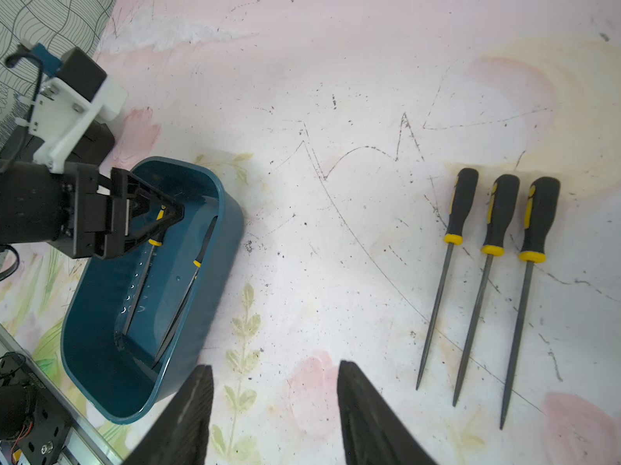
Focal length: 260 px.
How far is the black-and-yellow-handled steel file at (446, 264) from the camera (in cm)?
20.3
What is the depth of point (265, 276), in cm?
29.1
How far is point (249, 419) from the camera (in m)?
0.260
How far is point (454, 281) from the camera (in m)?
0.221
